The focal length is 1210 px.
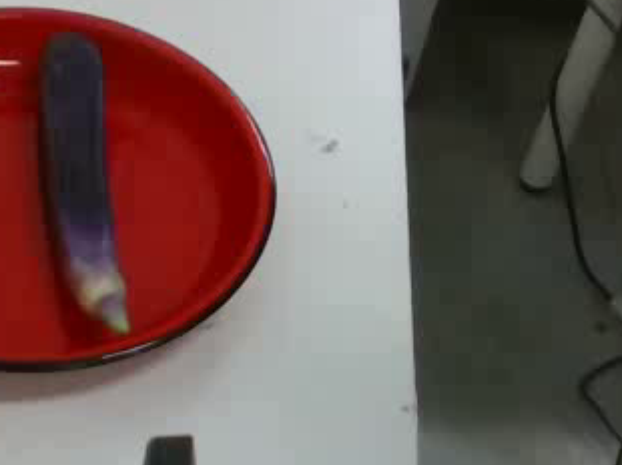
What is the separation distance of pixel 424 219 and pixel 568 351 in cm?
24.4

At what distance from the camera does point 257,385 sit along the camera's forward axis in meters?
0.58

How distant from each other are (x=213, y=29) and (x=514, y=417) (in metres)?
0.71

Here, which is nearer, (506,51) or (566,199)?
(566,199)

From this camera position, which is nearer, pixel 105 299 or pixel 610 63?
pixel 105 299

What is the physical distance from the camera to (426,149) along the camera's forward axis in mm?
1594

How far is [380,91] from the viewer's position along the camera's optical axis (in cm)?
74.1

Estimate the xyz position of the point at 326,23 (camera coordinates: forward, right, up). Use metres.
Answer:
(0.777, 0.009, 0.132)

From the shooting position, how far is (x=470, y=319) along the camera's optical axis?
4.611 feet

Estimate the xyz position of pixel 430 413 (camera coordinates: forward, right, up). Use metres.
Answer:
(1.306, 0.129, -0.197)

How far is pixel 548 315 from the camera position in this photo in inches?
56.30

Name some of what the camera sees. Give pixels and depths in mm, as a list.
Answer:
- eggplant (79,173): 599 mm
- red plate (193,181): 654 mm

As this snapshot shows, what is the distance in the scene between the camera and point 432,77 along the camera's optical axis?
5.548ft

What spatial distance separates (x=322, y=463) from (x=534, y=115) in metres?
1.18

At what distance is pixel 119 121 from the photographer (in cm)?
67.7

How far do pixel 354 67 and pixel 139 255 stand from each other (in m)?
0.21

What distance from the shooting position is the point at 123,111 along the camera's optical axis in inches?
26.83

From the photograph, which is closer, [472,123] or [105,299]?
[105,299]
